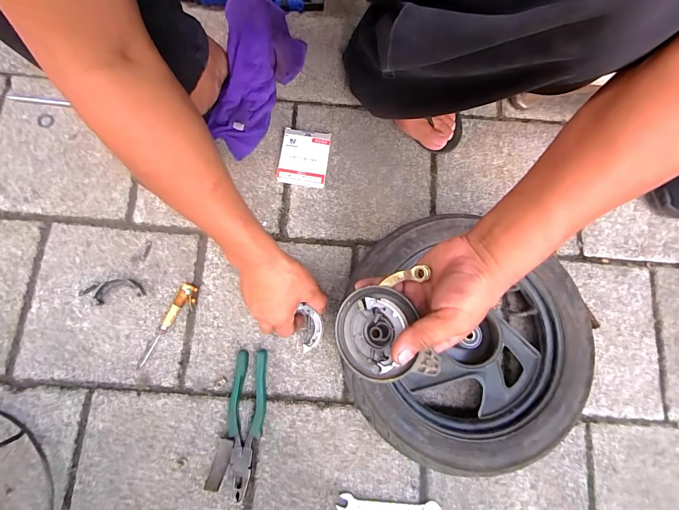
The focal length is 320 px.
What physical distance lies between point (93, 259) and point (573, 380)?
2.377ft

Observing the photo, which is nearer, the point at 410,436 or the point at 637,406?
the point at 410,436

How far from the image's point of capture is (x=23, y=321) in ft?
1.609

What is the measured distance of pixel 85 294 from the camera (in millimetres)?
502

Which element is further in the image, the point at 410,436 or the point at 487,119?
the point at 487,119

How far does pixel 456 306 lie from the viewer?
0.280 metres

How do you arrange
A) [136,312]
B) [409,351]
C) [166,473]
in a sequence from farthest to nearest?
[136,312]
[166,473]
[409,351]

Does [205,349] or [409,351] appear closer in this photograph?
[409,351]

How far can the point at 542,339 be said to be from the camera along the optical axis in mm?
463

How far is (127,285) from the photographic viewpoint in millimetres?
502

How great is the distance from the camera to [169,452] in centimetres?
46.2

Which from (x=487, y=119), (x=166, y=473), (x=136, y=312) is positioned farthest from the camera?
(x=487, y=119)

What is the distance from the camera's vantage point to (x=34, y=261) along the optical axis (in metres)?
0.512

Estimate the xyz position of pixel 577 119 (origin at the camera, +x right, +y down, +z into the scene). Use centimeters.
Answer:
(20.5, -11.6, 27.9)

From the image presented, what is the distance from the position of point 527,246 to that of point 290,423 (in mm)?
400

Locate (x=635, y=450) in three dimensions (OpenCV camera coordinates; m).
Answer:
(0.436, 0.288, 0.479)

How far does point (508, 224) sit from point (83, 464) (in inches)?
24.48

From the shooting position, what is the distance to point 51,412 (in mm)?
465

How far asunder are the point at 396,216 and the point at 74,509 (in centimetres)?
62.3

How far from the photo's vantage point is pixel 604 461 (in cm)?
47.6

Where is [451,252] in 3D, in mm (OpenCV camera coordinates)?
(112, -3, 325)

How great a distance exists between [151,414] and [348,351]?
32.5 cm

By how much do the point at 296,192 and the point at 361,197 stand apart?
0.112m
